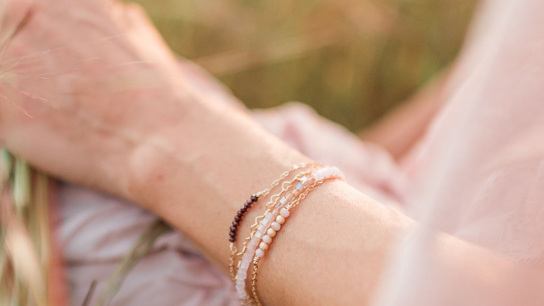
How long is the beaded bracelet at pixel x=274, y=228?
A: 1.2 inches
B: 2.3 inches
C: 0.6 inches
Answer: B
